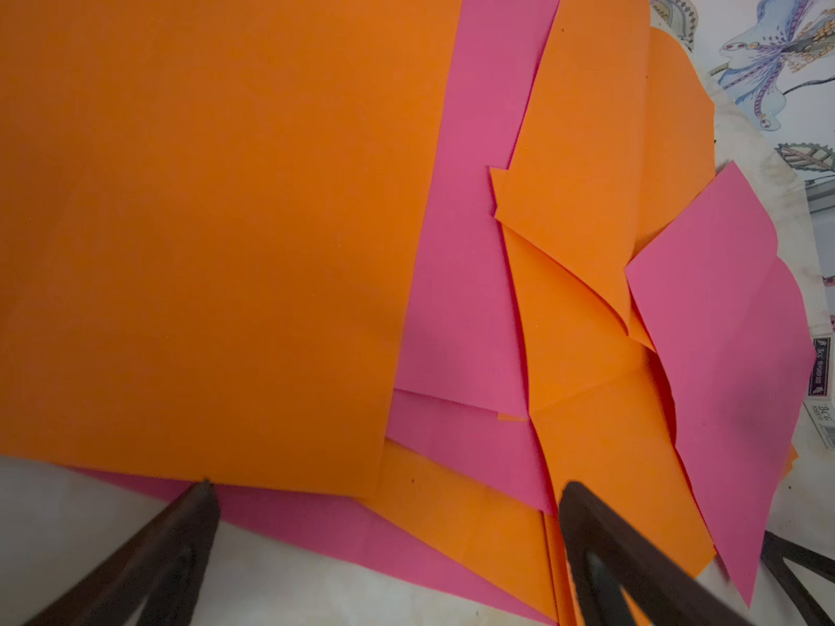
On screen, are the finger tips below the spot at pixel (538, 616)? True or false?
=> False.
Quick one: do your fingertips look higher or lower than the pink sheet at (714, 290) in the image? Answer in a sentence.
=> The fingertips are lower in the image.
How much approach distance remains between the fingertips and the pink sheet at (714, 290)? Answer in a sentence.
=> Looking down the gripper's axis, the fingertips are behind the pink sheet at (714, 290) by 0.160 m.
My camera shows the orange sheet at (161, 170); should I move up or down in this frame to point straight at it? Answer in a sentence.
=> Going by the hand-eye camera, the hand must shift toward the orange sheet at (161, 170) up.
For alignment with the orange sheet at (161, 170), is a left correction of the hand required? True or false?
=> true
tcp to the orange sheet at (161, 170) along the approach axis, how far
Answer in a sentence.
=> Moving straight along its axis, the tool tip reaches the level of the orange sheet at (161, 170) after 0.045 m.
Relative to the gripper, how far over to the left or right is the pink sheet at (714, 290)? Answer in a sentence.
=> The off-center distance of the pink sheet at (714, 290) from the gripper centerline is 0.228 m right.
